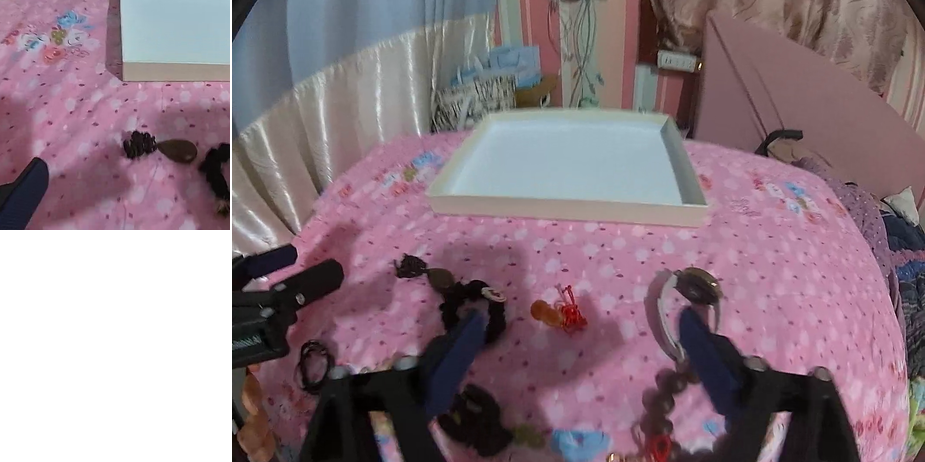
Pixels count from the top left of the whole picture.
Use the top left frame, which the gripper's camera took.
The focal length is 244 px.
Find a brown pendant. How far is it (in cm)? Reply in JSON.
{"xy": [179, 150], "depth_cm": 23.5}
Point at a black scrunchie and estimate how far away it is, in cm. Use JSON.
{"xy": [224, 175], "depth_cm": 22.2}
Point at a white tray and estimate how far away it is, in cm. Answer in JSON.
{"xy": [224, 76], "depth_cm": 29.7}
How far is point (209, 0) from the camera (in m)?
0.437
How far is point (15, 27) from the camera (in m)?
0.331
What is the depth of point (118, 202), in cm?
19.9
